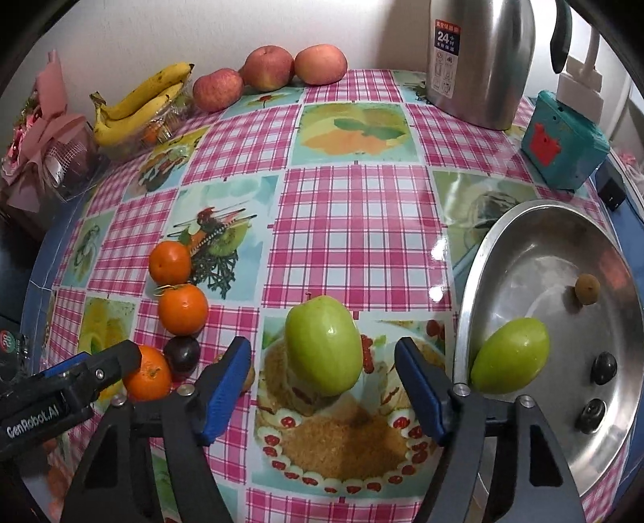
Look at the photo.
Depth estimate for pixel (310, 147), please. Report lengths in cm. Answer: I'd say 20.6 centimeters.
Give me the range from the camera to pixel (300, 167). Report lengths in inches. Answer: Depth: 7.9 inches.
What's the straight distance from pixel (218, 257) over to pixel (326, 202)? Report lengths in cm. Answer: About 9.2 centimeters apart.
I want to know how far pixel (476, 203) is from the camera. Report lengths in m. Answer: Roughly 0.160 meters from the viewpoint.
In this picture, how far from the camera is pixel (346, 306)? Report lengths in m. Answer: The depth is 0.148 meters.
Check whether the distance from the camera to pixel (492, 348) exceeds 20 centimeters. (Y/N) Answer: N.
